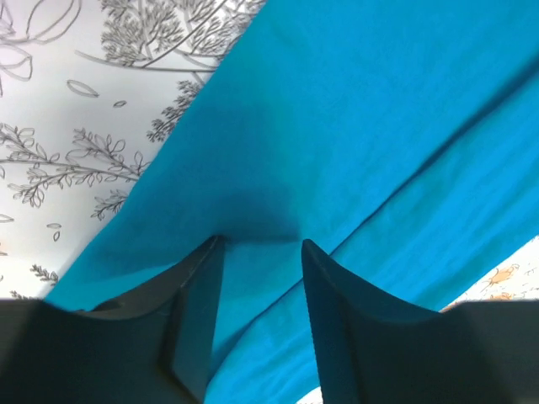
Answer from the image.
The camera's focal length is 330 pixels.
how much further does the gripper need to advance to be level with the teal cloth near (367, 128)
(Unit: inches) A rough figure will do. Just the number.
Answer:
1
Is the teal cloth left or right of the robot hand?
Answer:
right
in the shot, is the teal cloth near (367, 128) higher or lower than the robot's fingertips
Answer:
higher
